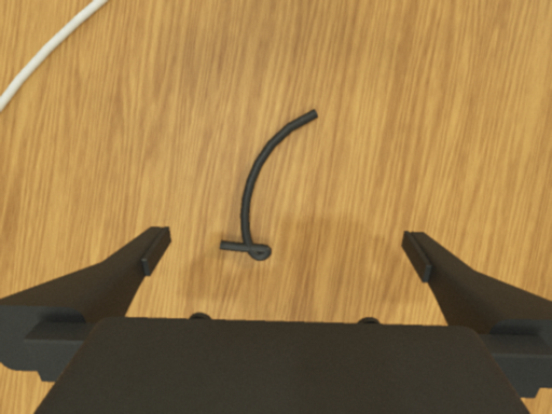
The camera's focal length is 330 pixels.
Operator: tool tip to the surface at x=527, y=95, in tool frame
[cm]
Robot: The move that takes the tool tip to the surface at x=527, y=95, in its own frame, is 15.0 cm right, 3.8 cm up and 11.4 cm forward.
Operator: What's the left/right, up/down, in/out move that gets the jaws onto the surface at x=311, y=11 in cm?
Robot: Expressed in the hand's own frame, the displacement to the surface at x=311, y=11 is 1.4 cm right, 8.5 cm up and 12.8 cm forward.
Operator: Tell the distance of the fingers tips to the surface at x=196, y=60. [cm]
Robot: The distance separating the surface at x=196, y=60 from the fingertips is 13.9 cm.
